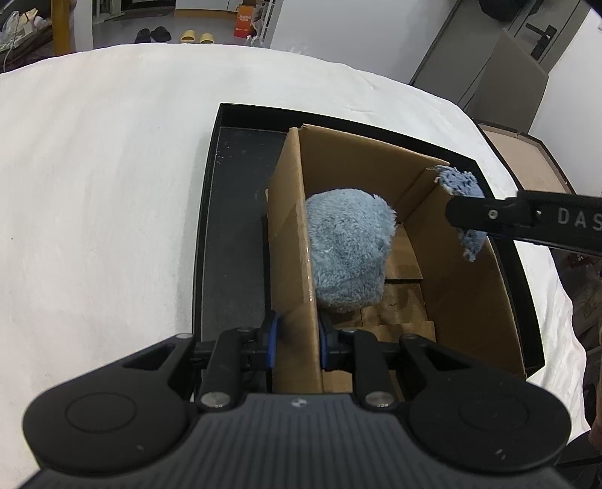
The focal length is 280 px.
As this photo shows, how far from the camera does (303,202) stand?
6.06 inches

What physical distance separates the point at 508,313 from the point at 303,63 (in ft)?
1.942

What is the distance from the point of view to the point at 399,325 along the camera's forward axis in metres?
0.225

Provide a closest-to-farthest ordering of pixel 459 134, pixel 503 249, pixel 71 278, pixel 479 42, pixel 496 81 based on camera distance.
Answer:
pixel 71 278, pixel 503 249, pixel 459 134, pixel 496 81, pixel 479 42

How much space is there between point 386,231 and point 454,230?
8.4 cm

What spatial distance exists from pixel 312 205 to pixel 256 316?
0.321 ft

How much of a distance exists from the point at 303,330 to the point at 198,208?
0.599 feet

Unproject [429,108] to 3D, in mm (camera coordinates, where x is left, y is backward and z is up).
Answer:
(-312, -562, 341)

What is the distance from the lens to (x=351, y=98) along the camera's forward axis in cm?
47.2

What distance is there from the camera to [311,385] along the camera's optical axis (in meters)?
0.109

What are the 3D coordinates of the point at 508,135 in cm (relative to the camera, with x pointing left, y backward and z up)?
(-67.8, -66.9, 37.7)

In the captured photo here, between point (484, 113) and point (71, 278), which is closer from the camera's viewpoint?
point (71, 278)

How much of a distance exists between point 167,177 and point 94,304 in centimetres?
15.0

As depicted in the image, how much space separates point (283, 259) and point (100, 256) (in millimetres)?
172

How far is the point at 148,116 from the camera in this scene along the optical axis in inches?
12.21

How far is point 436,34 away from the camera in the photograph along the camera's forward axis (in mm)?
1160

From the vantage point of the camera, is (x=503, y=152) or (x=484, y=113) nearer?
(x=503, y=152)

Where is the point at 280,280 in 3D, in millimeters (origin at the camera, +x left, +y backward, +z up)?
(11, -167, -17)

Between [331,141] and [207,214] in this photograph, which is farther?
[207,214]

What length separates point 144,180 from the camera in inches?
10.12

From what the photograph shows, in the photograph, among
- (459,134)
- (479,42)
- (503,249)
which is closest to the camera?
(503,249)

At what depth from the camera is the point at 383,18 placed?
1108mm

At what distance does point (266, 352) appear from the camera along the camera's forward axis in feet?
0.329
